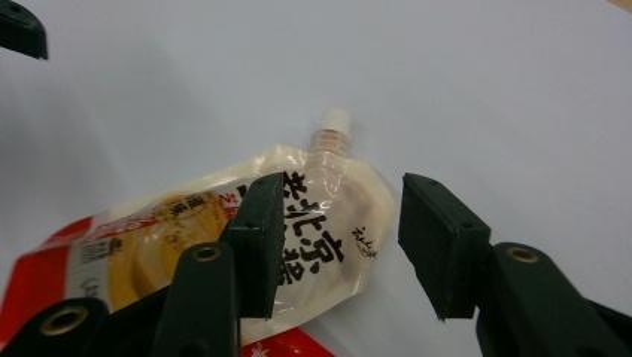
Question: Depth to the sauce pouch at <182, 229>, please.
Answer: Roughly 14.1 centimeters from the viewpoint.

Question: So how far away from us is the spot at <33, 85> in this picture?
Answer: Estimated at 21.2 centimeters.

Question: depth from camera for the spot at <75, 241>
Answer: About 13.9 centimeters.

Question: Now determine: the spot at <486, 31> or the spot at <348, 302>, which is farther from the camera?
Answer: The spot at <486, 31> is the farther one.

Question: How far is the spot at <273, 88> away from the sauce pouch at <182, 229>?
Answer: I get 11.2 centimeters.

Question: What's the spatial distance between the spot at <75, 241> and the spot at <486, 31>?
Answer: Around 28.6 centimeters, point to point.

